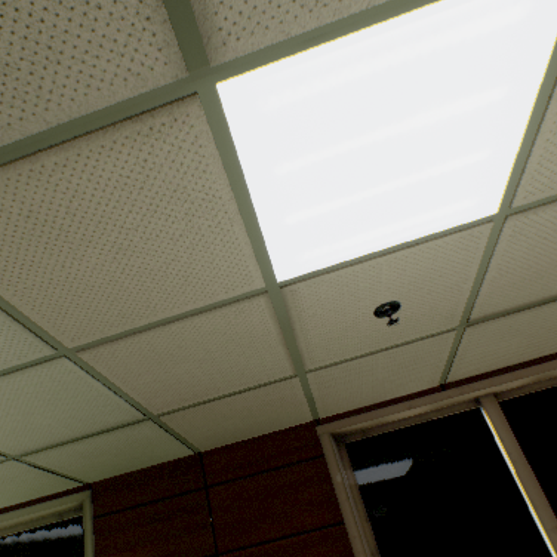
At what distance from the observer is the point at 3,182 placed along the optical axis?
4.44ft

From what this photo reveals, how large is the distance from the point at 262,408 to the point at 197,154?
220 cm

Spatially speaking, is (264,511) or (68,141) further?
(264,511)

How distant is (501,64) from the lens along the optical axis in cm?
152

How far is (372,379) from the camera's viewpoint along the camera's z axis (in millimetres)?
3301

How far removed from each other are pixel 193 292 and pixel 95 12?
110 cm

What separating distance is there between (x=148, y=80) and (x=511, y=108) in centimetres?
115

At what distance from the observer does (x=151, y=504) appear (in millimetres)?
3561

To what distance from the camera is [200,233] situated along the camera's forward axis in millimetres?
1727

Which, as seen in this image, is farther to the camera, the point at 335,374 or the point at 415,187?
the point at 335,374

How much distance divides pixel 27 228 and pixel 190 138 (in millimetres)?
610

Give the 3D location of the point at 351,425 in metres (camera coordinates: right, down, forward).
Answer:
(0.57, 1.17, 3.66)

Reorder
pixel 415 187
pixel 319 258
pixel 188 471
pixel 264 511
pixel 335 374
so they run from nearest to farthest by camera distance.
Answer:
pixel 415 187
pixel 319 258
pixel 335 374
pixel 264 511
pixel 188 471

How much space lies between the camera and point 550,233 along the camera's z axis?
233 cm

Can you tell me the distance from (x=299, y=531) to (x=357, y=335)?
167cm

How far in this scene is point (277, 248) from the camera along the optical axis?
6.25 ft

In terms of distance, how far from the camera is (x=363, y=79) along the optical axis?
143 centimetres

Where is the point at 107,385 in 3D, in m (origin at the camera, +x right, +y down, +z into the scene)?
(-0.94, 0.59, 2.48)

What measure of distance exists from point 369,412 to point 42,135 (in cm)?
311

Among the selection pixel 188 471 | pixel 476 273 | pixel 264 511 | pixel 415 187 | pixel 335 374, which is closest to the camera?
pixel 415 187

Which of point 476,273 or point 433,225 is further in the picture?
point 476,273

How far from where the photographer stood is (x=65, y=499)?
366cm

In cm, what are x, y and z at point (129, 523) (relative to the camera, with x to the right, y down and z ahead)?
(-119, 197, 350)
